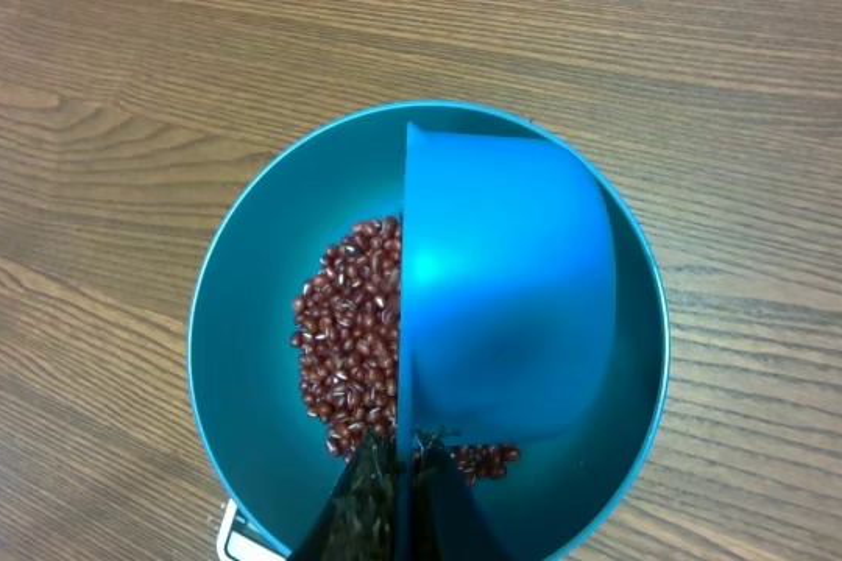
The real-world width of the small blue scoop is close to 4 cm.
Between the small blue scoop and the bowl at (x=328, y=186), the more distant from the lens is the bowl.
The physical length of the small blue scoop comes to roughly 7 cm.
